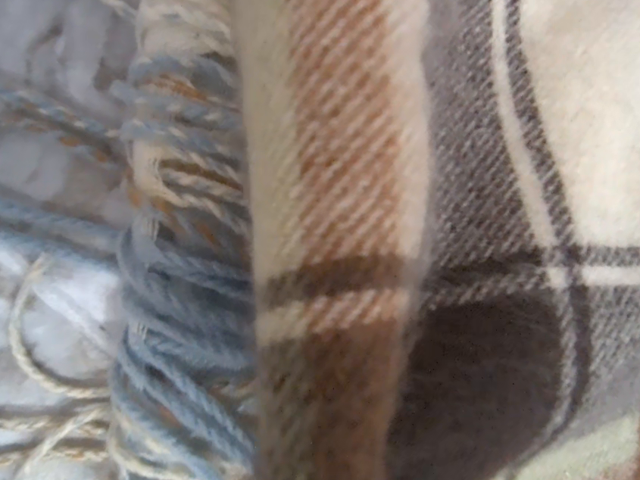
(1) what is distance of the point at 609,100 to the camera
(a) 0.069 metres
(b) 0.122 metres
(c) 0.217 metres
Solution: (b) 0.122 metres
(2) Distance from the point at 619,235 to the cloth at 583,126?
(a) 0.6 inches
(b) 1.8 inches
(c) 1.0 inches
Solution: (c) 1.0 inches
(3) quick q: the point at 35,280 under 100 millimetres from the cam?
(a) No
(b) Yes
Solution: (a) No
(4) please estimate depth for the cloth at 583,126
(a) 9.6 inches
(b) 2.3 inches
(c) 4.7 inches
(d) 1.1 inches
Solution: (c) 4.7 inches
